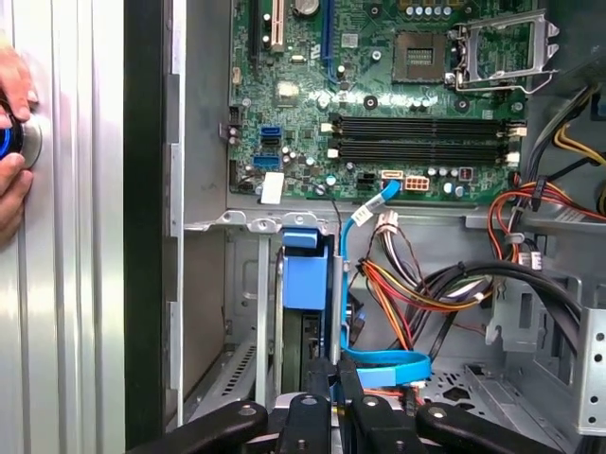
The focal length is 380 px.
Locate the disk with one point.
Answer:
(305, 274)

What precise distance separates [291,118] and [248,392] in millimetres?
217

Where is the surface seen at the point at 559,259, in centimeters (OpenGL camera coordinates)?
(17.3, -1.9, -25.1)

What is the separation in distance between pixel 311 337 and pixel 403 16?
268 millimetres

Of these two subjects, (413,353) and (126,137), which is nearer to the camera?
(126,137)

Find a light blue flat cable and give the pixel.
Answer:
[365,213]

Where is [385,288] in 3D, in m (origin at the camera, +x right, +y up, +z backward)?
(0.060, -0.041, -0.270)

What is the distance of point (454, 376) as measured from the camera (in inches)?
12.66

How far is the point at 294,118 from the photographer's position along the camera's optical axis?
1.045 ft

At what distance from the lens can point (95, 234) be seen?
360mm

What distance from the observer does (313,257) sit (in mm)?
185

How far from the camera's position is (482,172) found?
1.014ft

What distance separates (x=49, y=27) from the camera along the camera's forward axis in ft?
1.140

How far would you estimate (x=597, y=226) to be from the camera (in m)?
0.207

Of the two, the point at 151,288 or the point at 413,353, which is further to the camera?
the point at 413,353

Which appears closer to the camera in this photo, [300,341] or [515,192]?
[300,341]

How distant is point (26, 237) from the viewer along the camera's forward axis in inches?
14.35

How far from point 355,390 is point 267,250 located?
0.086 meters

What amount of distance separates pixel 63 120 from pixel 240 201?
0.191 m
